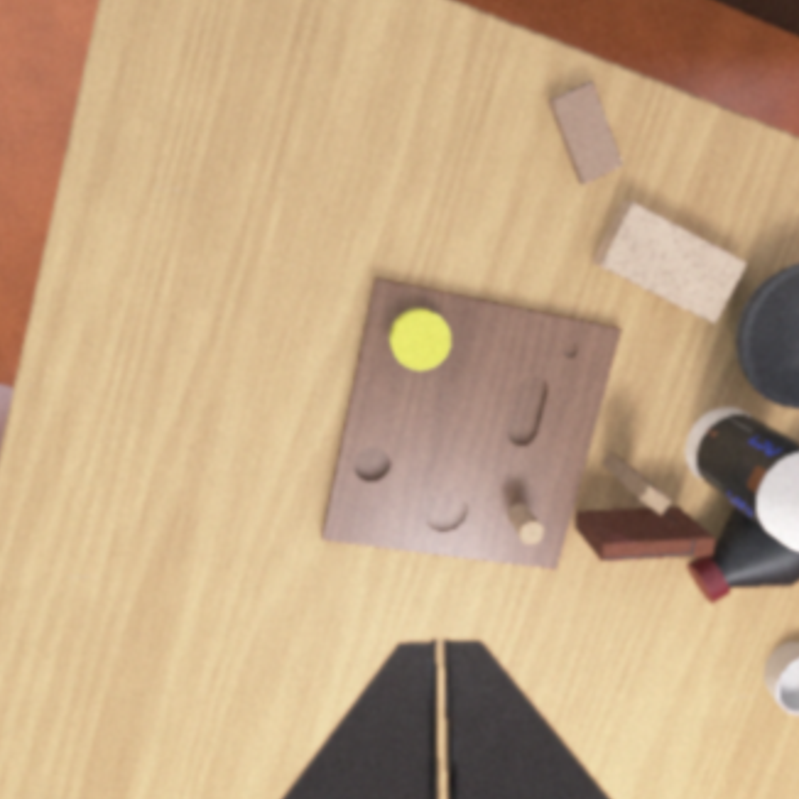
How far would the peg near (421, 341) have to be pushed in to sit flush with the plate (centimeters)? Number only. 1.1
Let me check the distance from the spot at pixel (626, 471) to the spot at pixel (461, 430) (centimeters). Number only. 10.4
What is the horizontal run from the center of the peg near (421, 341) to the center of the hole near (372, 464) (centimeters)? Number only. 8.2
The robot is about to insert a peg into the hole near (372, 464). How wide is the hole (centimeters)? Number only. 2.2
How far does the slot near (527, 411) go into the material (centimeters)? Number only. 0.6
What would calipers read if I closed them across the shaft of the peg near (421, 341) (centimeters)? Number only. 3.3
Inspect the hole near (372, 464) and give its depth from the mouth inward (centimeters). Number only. 0.6
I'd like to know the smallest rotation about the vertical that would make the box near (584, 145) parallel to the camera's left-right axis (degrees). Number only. 65
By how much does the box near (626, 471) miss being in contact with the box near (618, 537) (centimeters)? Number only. 2.2
